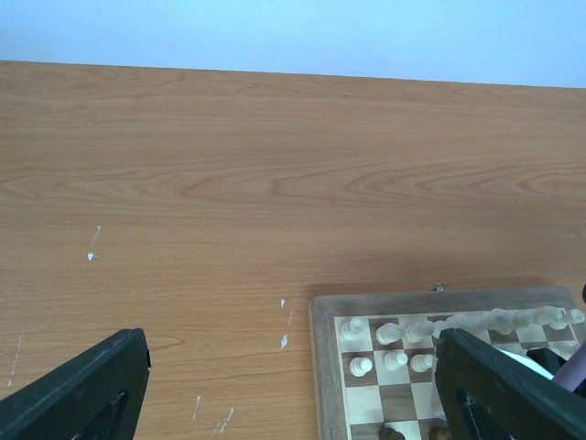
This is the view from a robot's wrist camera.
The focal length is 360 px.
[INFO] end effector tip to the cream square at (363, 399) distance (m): 0.26
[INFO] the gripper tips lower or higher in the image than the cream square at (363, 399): higher
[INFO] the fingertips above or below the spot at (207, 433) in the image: above
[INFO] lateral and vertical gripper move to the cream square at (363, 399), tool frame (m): right 0.06 and down 0.20
